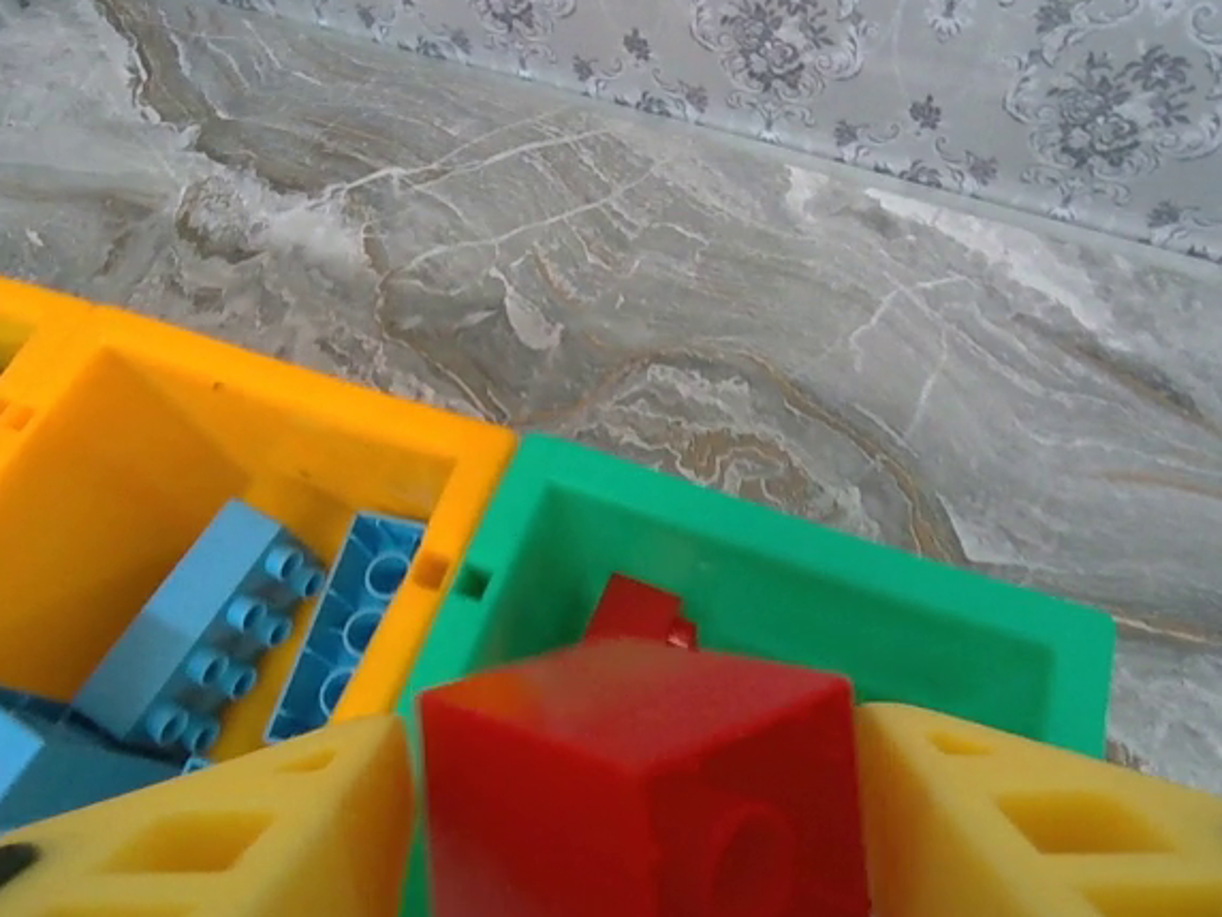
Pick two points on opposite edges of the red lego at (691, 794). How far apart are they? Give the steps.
Real size ≈ 4.7 cm
Edge pixels: (424, 794), (857, 794)
Size in the image = 857 - 424 = 433 px
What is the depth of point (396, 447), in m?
0.186
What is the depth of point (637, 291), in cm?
29.4
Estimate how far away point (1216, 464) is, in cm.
24.3
